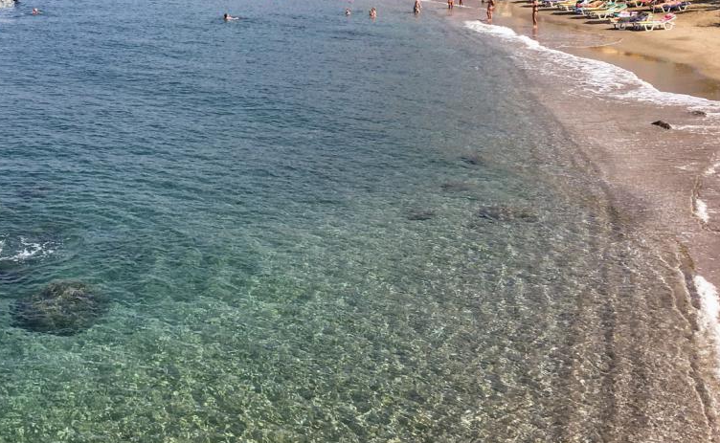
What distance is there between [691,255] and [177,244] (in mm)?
11701

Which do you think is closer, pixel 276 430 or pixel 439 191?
pixel 276 430

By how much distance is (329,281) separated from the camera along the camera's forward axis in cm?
1689

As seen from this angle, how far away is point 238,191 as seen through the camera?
2211 cm

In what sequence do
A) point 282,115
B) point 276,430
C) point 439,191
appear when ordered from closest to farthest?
point 276,430 < point 439,191 < point 282,115

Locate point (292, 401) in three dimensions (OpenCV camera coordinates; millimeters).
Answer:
(-1110, 2933, 12651)

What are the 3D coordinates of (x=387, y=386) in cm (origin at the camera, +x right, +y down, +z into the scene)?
(43, 276, 1324)

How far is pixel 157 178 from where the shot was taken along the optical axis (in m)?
23.0

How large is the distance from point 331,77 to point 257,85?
3.98 metres

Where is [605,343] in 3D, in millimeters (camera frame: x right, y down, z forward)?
(4378, 2215, 14784)

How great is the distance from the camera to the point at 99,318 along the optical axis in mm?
14838

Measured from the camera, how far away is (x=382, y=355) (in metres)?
14.1

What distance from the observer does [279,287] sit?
650 inches

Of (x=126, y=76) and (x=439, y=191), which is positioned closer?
(x=439, y=191)

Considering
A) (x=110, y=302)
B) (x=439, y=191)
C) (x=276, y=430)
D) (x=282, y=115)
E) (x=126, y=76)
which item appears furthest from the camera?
(x=126, y=76)

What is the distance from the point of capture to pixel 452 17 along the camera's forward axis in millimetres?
58571

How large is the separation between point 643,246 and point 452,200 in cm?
502

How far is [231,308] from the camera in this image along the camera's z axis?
15587 millimetres

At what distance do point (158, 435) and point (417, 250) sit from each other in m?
8.69

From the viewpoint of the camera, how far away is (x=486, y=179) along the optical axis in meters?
23.5

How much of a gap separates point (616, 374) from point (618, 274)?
4179 millimetres

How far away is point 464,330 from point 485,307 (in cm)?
106

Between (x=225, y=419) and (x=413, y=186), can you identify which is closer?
(x=225, y=419)
